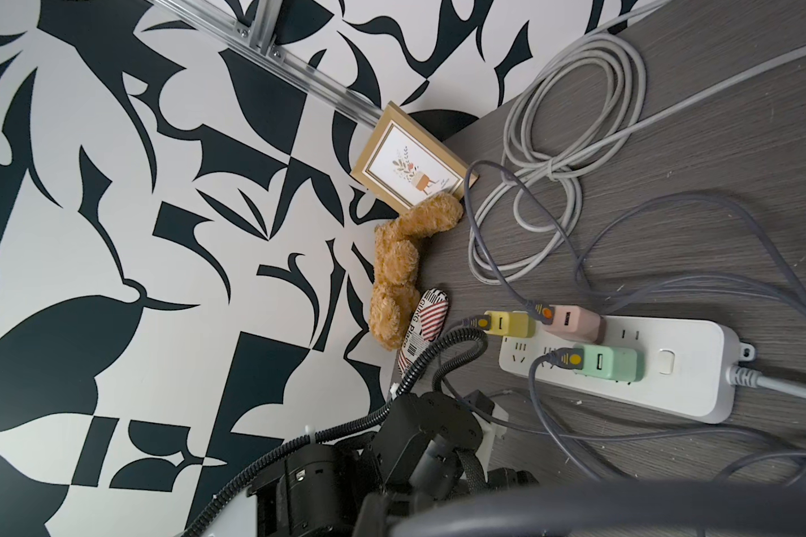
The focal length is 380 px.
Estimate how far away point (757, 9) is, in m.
0.358
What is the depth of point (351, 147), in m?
0.797
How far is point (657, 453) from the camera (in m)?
0.335
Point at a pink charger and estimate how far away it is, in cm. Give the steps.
Pixel: (576, 324)
Edge pixels: (554, 316), (603, 334)
Span in the image = sqrt((603 - 554)**2 + (334 - 316)**2) = 52 px
True span ~ 4.9 cm
Depth = focal length * true span / span in the image = 380 * 4.9 / 52 = 35.8 cm
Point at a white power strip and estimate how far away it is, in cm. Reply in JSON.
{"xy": [689, 350], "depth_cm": 31.0}
